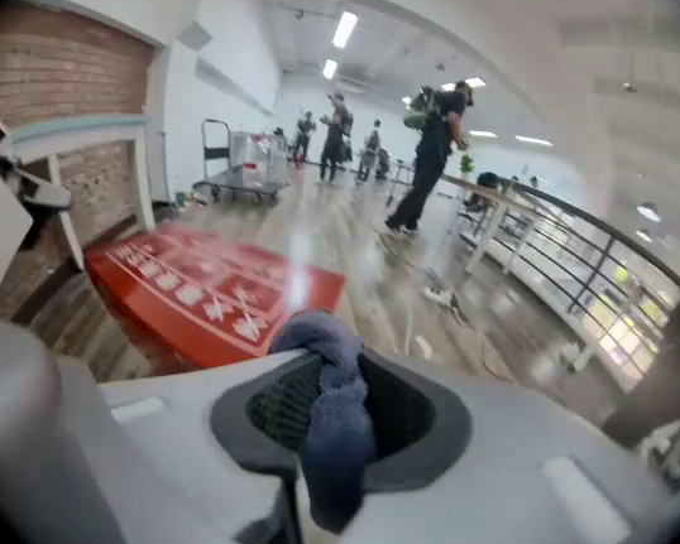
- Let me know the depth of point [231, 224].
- 1460 millimeters
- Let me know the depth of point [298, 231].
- 1596 millimeters
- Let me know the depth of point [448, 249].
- 2076 millimeters
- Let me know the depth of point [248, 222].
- 1542 millimeters
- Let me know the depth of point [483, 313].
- 1185 millimeters
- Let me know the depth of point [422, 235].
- 2268 millimeters
